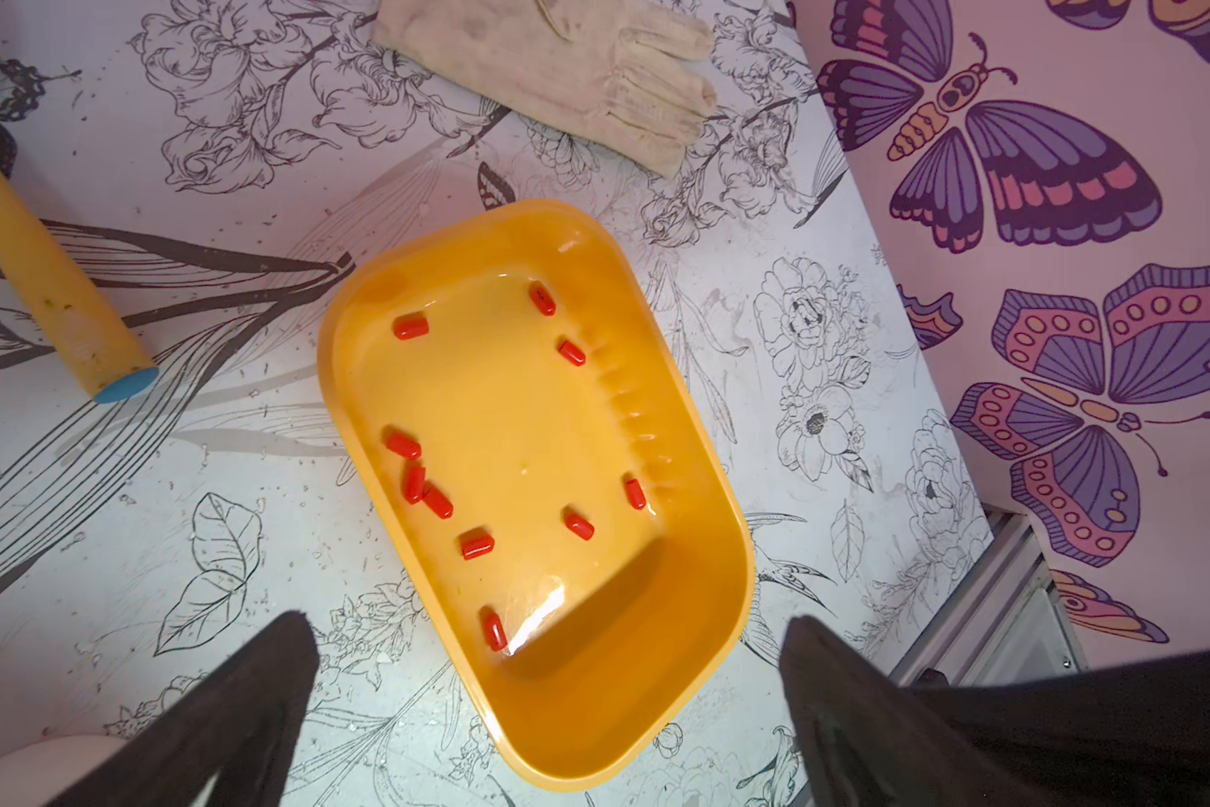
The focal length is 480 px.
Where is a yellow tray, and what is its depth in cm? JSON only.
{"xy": [526, 411], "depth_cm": 29.4}
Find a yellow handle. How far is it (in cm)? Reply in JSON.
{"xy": [36, 278], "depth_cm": 19.5}
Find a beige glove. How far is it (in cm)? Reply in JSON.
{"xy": [555, 53], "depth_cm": 33.6}
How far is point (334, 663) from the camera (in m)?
0.238
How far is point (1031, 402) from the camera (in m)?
0.463
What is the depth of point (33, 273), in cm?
19.5
